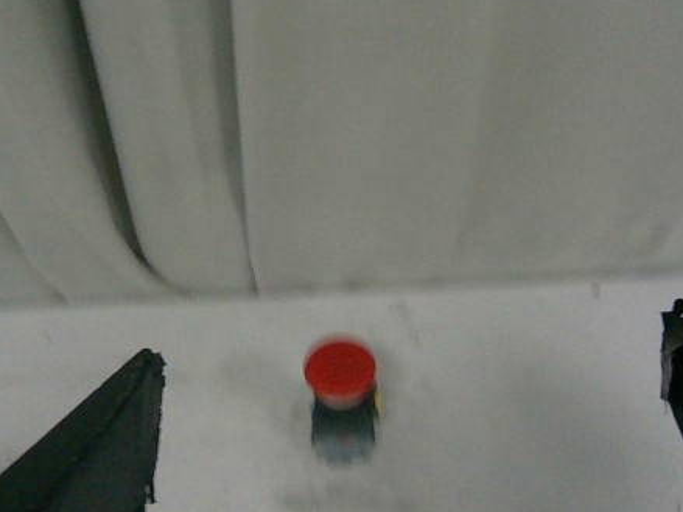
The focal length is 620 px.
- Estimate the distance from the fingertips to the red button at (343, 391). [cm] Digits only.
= 22.1
